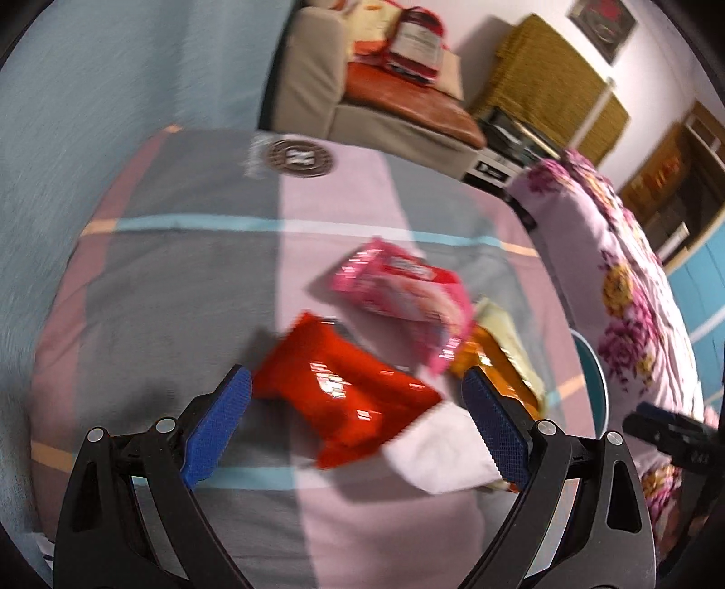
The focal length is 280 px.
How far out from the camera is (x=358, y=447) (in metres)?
0.139

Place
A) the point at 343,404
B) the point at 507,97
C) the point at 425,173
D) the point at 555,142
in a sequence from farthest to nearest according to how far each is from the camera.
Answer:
1. the point at 555,142
2. the point at 507,97
3. the point at 425,173
4. the point at 343,404

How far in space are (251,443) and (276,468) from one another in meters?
0.022

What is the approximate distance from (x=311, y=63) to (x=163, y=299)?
0.947 m

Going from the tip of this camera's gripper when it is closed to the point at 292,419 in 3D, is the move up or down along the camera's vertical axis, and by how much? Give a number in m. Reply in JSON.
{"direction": "down", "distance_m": 0.043}

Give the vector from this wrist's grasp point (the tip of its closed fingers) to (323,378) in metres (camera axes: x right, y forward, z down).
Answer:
(-0.016, 0.006, 0.008)

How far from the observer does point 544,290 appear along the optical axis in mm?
333

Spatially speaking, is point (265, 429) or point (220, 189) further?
point (220, 189)

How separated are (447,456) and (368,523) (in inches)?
2.71

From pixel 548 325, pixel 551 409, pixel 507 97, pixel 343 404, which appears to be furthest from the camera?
pixel 507 97

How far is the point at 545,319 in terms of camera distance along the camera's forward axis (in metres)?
0.299

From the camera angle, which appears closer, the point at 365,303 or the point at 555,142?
the point at 365,303

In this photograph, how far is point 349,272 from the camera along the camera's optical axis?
0.207 meters

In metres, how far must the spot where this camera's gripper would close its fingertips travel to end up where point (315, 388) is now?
0.023

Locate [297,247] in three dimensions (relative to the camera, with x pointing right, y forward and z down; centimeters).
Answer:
(-4.8, 22.9, -4.0)

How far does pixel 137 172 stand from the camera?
210 mm

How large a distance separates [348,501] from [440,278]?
0.566ft

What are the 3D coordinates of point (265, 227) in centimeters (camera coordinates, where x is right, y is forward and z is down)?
(-7.7, 22.9, -5.9)

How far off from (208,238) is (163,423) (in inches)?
6.92

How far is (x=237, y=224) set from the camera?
8.67 inches

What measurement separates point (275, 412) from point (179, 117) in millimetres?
420

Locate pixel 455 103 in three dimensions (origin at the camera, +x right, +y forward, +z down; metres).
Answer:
(0.493, 1.058, -0.937)

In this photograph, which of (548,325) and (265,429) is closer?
(265,429)

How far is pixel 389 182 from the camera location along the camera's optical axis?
1.056 ft

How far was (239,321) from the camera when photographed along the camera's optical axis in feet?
0.596

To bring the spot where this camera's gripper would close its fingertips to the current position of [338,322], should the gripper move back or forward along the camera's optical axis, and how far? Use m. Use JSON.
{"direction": "forward", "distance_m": 0.076}

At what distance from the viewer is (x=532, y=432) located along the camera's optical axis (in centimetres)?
6.5
